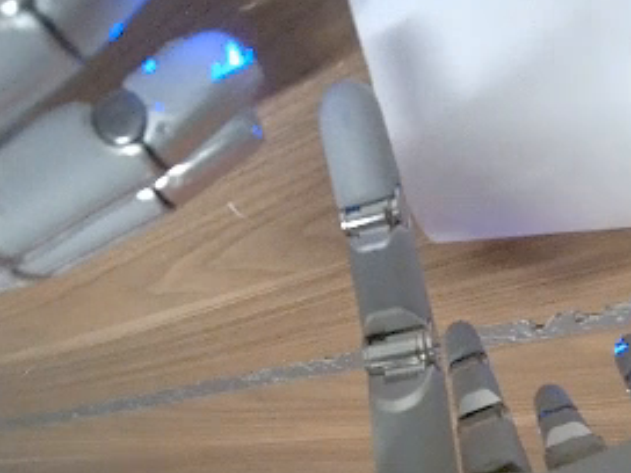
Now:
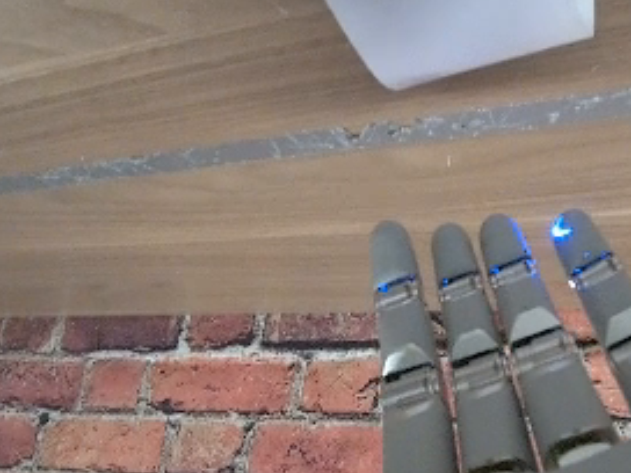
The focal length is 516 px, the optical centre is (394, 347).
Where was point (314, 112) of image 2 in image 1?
[500, 306]
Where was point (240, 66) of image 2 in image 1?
[437, 270]
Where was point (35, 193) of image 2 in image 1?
[237, 393]
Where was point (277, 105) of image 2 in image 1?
[465, 302]
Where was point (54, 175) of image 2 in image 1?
[256, 376]
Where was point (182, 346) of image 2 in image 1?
out of view
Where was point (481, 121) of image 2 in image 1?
out of view
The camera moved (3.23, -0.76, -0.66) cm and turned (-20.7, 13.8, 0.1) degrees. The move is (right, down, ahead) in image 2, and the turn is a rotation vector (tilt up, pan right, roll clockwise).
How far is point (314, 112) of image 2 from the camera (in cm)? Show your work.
Match in image 1: (500, 306)
Lens distortion: small, but non-square pixels can throw off triangulation
Depth by eye ≈ 26.3 cm
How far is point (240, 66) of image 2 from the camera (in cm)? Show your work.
Match in image 1: (437, 270)
Lens distortion: small, but non-square pixels can throw off triangulation
Depth by eye ≈ 23.9 cm
